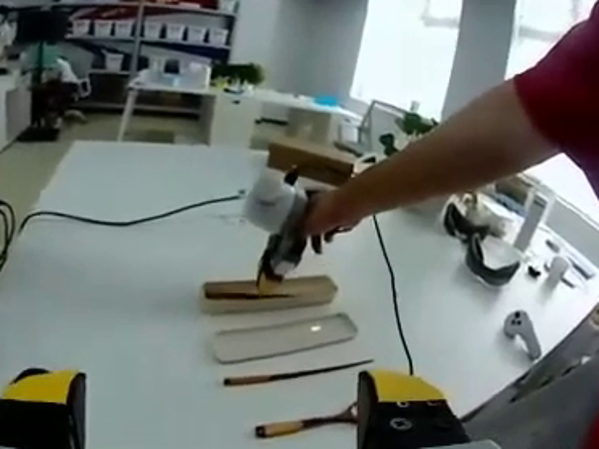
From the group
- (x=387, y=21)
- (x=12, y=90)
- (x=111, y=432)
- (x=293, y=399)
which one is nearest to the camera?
(x=111, y=432)

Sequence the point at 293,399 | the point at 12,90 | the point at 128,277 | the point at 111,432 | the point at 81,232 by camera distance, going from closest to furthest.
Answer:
the point at 111,432 < the point at 293,399 < the point at 128,277 < the point at 81,232 < the point at 12,90

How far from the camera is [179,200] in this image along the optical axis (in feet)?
2.631

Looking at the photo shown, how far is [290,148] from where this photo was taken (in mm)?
1188

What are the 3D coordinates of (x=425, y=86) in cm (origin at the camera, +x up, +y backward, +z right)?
(153.9, -347.8, 150.3)

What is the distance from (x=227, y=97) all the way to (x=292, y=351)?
3091mm

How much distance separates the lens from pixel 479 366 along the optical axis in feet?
1.712

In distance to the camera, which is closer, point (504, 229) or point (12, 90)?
point (504, 229)

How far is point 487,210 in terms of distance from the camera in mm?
1121

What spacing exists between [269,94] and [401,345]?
348.6 centimetres

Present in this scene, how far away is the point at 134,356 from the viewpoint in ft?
1.252

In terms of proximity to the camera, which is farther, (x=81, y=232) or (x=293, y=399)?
(x=81, y=232)

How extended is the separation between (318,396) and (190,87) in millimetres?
3298

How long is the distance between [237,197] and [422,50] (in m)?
3.625

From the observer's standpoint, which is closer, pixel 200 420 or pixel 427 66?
pixel 200 420

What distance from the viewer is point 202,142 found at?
345.6cm

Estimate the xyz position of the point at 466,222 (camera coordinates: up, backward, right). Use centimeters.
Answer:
(0.4, -105.9, 57.2)

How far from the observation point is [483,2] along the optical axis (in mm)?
2423

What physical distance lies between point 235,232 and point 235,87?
3080 mm

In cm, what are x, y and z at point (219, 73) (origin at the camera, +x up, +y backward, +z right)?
(168.9, -344.4, -83.5)

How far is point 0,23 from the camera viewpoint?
293.3 cm

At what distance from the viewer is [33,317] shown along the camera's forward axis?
1.192 ft

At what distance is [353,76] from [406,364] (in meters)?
4.940
